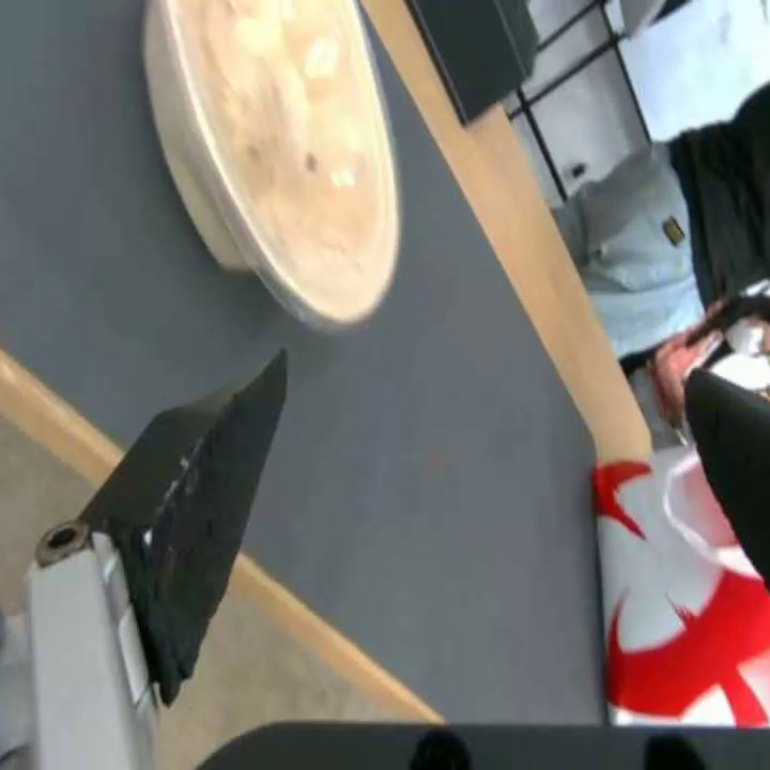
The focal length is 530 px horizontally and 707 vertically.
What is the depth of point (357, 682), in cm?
31.2
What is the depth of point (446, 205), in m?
0.530
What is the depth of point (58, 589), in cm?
7.0
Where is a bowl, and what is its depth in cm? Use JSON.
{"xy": [286, 151], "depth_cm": 30.3}
